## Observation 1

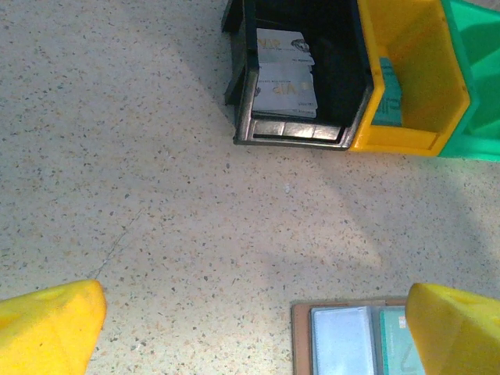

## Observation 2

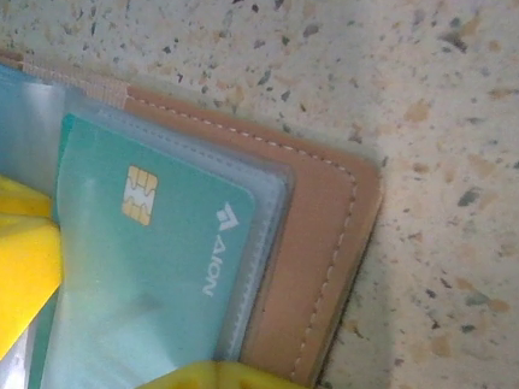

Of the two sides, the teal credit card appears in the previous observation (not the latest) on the right.
